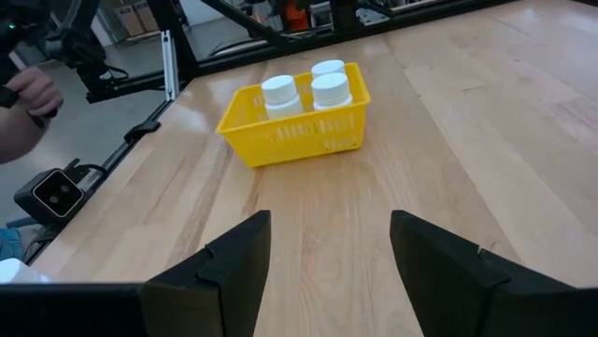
Which is further off, pixel 487,70 or pixel 548,101? Pixel 487,70.
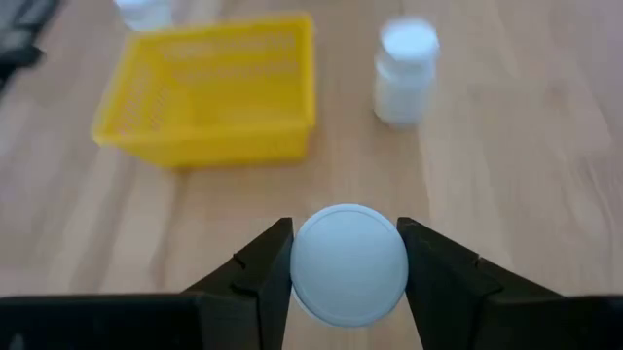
Which is further off, pixel 109,162 or pixel 545,204? Pixel 109,162.
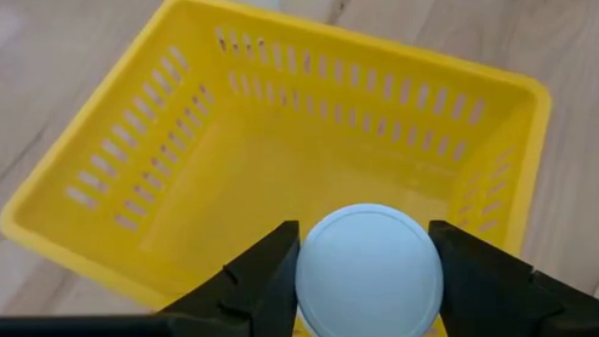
Which is further off, pixel 395,27 or pixel 575,113? Pixel 395,27.
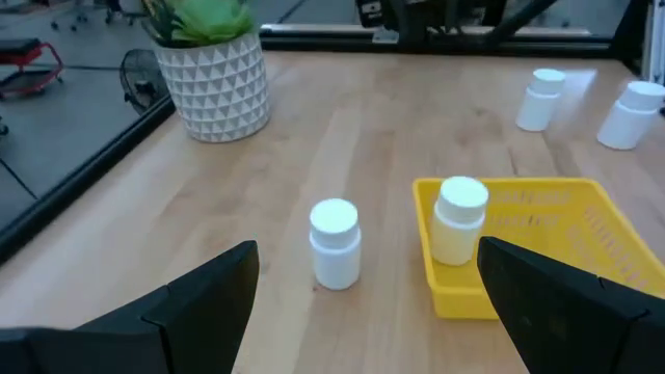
Which is further off, pixel 256,176 or pixel 155,119? Pixel 155,119.
